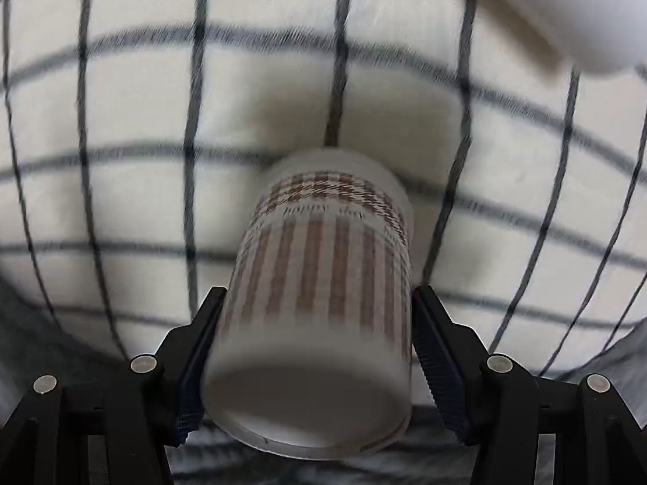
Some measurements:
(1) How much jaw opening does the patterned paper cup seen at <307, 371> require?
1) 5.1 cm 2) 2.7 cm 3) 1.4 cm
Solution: 1) 5.1 cm
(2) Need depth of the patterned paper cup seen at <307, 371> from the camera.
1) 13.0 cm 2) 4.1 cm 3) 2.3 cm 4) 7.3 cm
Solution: 4) 7.3 cm
